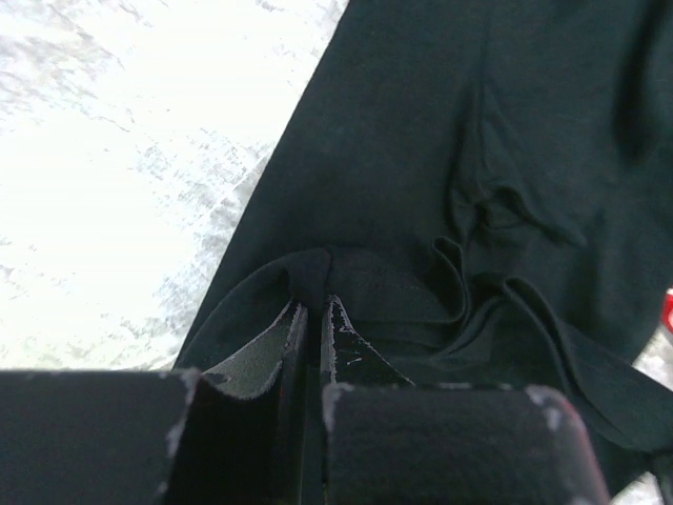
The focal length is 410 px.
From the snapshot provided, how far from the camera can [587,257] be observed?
0.691 feet

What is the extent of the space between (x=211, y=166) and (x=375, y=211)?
75 millimetres

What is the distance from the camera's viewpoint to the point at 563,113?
19.1 cm

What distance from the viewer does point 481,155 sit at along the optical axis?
184 mm

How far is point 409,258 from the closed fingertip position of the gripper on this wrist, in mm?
62

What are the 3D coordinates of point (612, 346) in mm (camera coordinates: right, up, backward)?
(148, -49, -217)

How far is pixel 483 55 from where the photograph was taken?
7.05 inches

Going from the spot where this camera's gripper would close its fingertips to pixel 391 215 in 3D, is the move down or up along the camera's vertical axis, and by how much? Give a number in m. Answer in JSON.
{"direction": "up", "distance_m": 0.036}

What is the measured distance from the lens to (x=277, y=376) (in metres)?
0.076

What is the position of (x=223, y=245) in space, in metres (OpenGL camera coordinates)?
(-0.050, 0.004, -0.186)

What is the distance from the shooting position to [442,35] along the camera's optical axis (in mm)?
174

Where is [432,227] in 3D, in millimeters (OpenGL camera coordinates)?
(46, 13, -193)

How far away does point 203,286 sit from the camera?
18.9 cm

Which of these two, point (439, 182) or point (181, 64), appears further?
point (439, 182)

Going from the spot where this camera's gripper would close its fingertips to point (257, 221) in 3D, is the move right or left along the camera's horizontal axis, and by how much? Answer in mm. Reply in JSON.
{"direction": "left", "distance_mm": 28}

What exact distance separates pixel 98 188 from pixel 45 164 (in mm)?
21

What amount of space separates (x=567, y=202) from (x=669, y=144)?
5.2cm

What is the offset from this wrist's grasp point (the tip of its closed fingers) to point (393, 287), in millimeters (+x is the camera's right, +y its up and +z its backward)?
(31, 4, -25)

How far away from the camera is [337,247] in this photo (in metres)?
0.186

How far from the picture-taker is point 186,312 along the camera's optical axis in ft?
0.622

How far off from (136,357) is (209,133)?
10.7cm

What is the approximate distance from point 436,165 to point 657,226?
0.125m

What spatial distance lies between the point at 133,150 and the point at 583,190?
8.19 inches

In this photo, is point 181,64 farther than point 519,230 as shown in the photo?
No

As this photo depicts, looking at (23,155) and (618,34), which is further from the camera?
(618,34)
